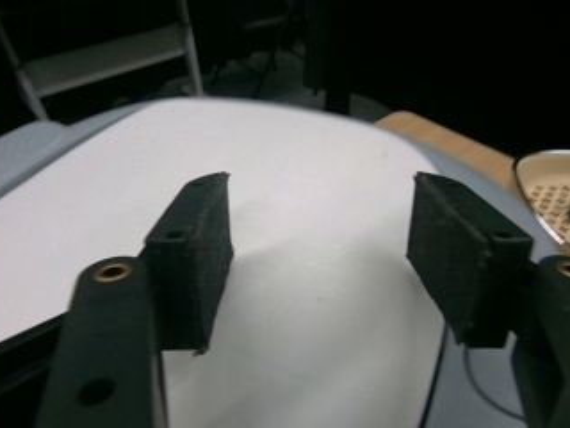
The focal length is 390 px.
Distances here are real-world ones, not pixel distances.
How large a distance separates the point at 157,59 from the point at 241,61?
0.601 meters

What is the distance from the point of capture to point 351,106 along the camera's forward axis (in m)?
1.839

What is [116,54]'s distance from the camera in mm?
1831

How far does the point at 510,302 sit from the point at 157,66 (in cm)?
236.9

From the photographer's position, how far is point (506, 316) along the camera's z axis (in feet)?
0.256

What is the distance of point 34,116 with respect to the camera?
181.1 cm

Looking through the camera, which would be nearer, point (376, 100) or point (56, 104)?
point (376, 100)

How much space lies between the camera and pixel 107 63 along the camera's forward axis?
1817 millimetres

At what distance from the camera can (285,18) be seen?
184.8cm

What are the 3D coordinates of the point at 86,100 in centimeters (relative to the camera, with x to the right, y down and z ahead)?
(-101.7, -58.1, 200.4)

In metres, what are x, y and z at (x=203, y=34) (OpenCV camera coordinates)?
(-0.444, -0.985, 2.132)

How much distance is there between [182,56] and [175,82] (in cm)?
16.4

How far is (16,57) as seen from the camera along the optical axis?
151.1 centimetres

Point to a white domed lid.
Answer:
(293,179)

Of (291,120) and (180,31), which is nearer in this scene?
(291,120)

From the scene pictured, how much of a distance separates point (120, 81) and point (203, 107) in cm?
217.9

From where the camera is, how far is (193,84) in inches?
83.12

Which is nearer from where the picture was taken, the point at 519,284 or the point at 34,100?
the point at 519,284
